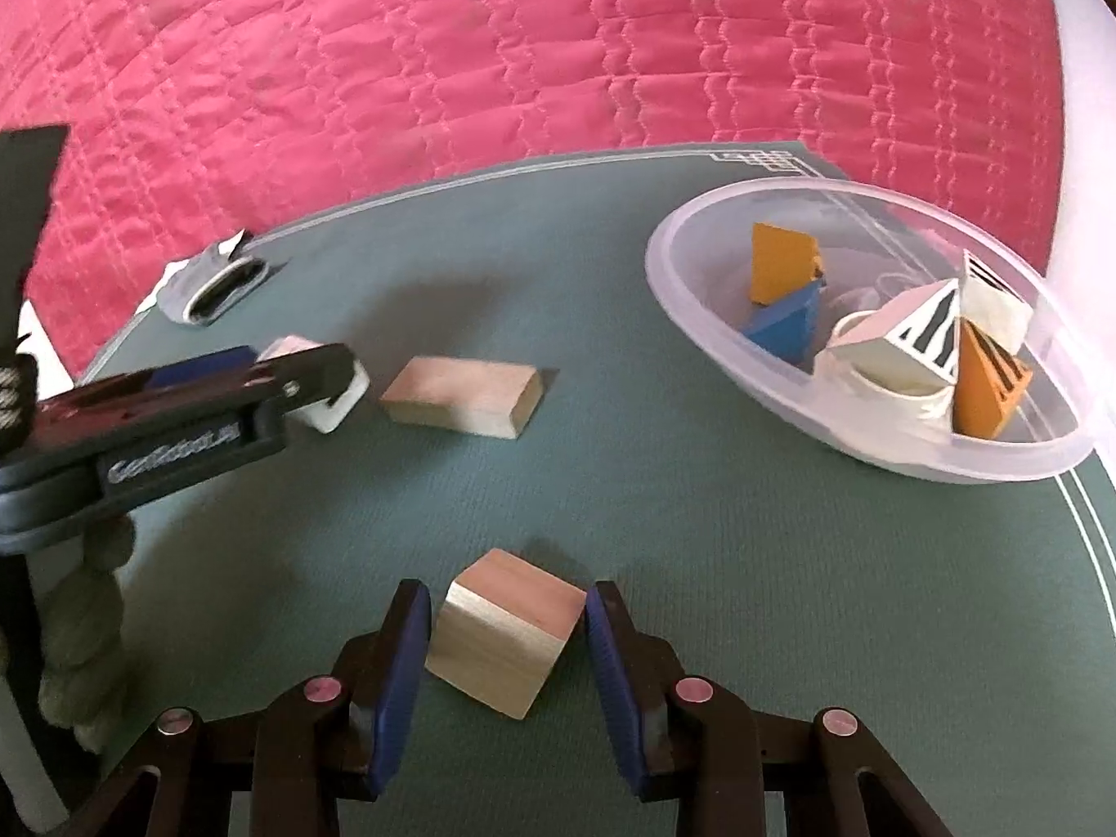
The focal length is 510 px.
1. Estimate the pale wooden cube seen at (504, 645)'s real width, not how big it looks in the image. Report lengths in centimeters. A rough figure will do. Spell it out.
three centimetres
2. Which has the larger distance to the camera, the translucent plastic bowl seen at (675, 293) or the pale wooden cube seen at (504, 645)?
the translucent plastic bowl
